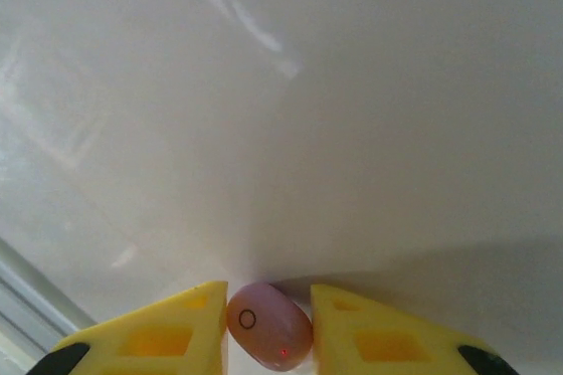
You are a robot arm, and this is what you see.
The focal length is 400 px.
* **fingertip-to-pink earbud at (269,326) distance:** 1.0cm
